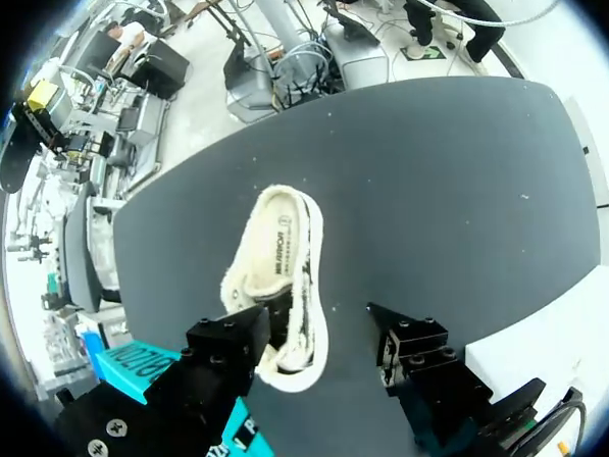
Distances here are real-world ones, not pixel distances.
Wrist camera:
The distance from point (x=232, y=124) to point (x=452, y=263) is 138.9 cm.
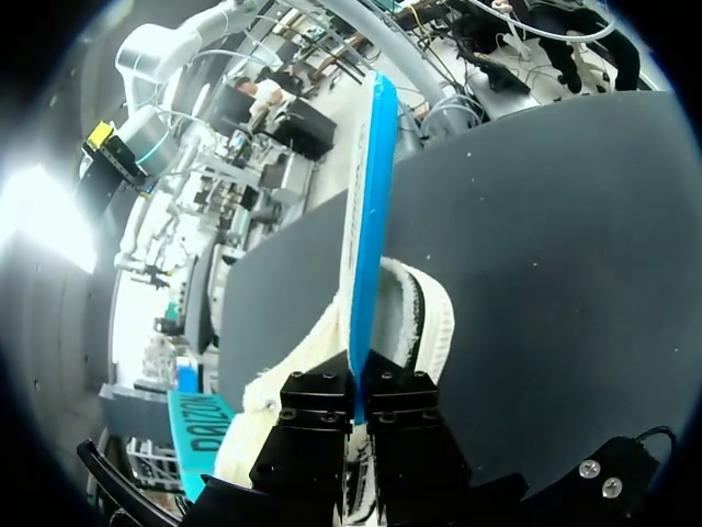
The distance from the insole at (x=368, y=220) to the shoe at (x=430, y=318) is 7.9 cm.
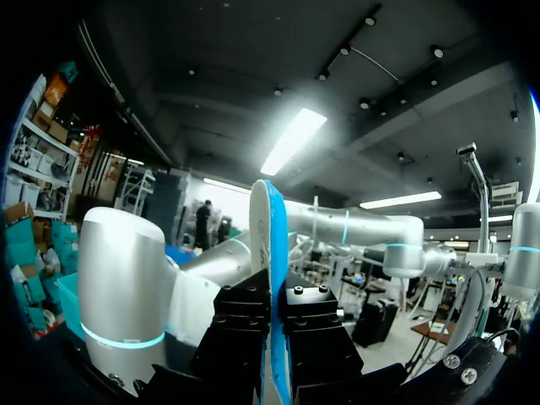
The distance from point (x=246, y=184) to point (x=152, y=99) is 311.1 cm.
